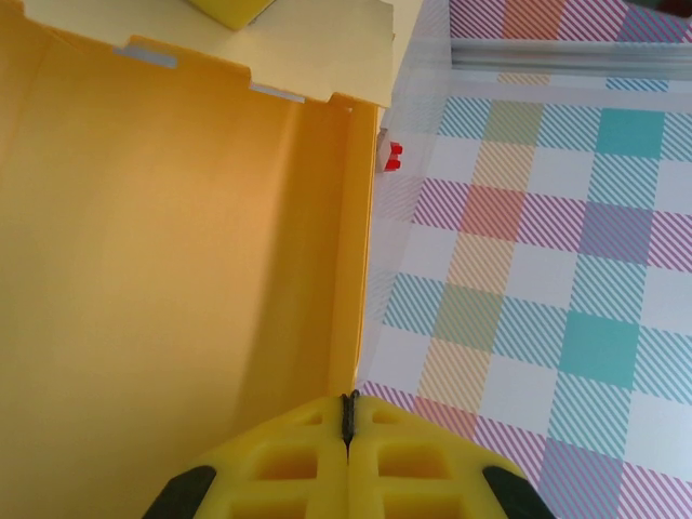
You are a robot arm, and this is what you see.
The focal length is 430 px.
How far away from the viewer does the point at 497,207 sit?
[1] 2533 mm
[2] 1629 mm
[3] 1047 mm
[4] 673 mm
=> 4
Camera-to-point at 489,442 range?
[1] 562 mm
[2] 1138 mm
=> 1
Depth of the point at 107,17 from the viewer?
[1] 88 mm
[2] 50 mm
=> 1
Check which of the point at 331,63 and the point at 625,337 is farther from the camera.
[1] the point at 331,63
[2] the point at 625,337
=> 2
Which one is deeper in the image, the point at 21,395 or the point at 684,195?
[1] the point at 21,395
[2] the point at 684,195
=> 2
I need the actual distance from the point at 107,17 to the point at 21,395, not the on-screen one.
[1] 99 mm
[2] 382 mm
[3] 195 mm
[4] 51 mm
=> 1
